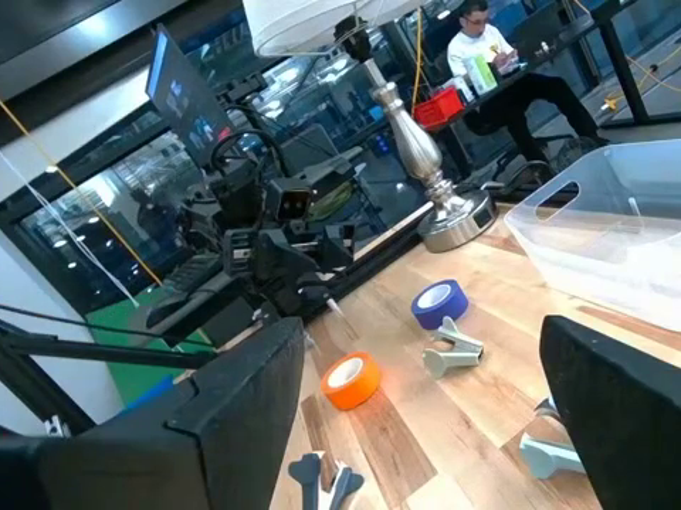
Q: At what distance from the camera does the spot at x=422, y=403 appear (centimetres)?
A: Depth: 40.9 cm.
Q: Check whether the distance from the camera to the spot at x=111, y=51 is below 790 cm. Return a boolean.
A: True
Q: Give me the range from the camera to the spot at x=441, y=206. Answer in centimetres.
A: Maybe 70.1 cm.
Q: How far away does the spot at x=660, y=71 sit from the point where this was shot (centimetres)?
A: Its depth is about 357.7 cm.
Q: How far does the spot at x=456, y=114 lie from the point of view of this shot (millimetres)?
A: Close to 2449 mm.
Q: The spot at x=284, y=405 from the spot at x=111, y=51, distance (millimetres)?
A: About 4024 mm apart.
